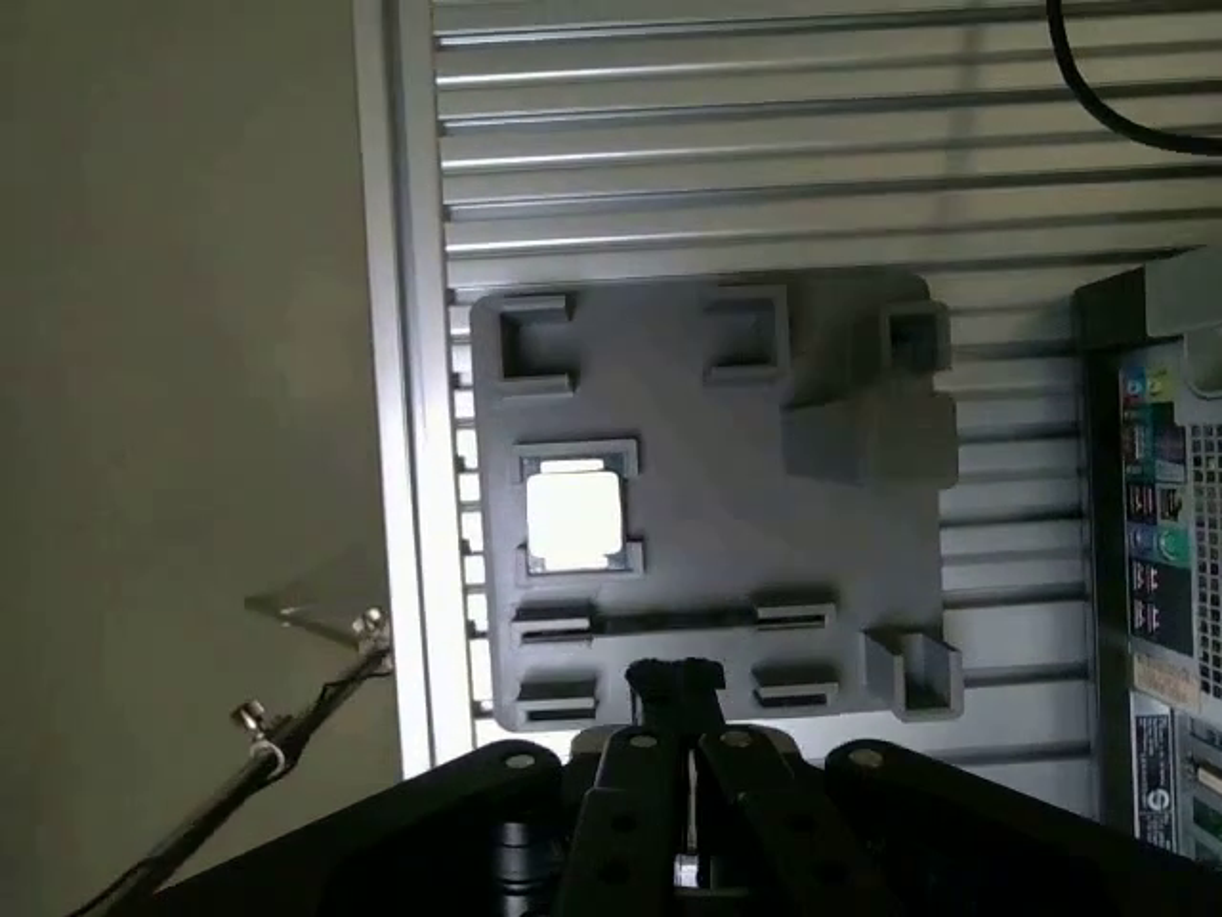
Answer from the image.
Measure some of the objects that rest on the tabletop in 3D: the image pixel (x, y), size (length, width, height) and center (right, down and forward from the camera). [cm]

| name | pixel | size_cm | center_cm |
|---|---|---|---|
| gray plastic fixture tray | [743, 474] | [21.2, 20.1, 14.6] | [4.7, 2.0, 28.8] |

